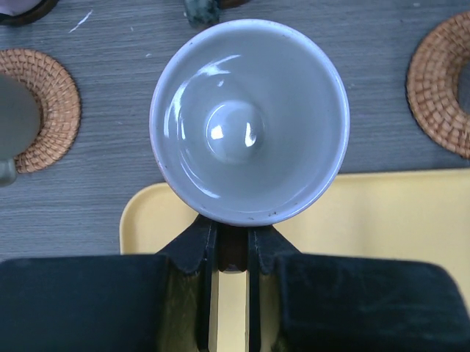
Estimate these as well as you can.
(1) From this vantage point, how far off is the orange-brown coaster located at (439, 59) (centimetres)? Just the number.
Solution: 20.2
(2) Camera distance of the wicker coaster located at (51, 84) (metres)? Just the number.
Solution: 0.219
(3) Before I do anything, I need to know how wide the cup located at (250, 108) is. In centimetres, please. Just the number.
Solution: 6.7
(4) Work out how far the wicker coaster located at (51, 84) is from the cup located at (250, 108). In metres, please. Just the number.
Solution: 0.183
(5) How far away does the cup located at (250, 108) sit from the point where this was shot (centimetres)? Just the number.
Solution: 11.9
